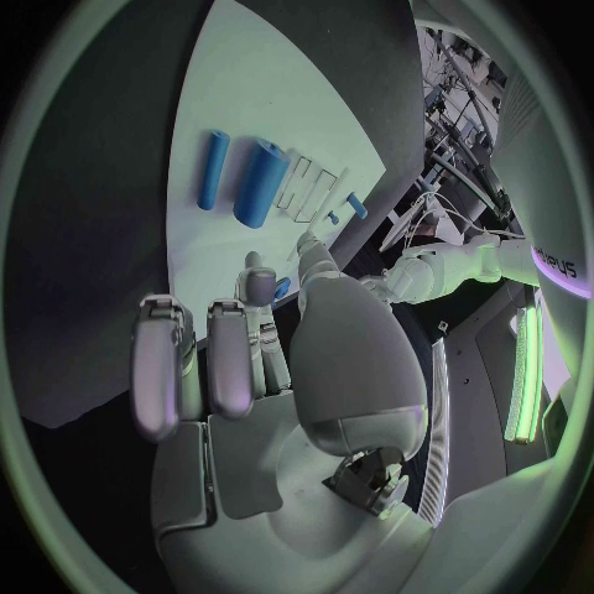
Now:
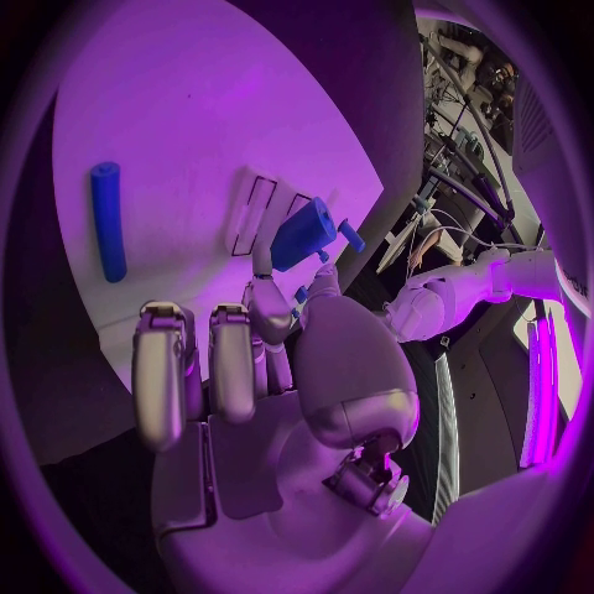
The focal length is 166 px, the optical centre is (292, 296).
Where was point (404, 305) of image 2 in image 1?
[398, 269]
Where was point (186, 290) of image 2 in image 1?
[239, 230]
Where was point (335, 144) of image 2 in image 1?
[349, 136]
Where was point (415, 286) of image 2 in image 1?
[409, 256]
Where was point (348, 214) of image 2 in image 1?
[355, 188]
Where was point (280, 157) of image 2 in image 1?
[313, 144]
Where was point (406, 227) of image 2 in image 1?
[410, 208]
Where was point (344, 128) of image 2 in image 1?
[356, 125]
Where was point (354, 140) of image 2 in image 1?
[362, 133]
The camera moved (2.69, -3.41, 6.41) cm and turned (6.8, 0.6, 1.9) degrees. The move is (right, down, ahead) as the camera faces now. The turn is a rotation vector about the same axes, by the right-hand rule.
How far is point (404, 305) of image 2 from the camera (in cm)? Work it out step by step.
In image 1: (398, 269)
Lens distortion: too large to triangulate
Estimated depth ≈ 30.6 cm
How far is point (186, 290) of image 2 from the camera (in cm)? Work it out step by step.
In image 1: (239, 230)
Lens distortion: too large to triangulate
Estimated depth ≈ 12.9 cm
